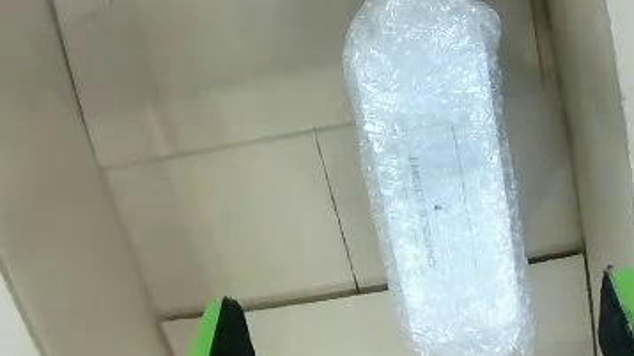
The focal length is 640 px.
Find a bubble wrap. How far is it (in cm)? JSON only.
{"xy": [422, 41], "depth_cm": 21.8}
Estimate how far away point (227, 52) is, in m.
0.309
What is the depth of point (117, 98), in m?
0.319
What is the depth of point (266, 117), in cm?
31.7
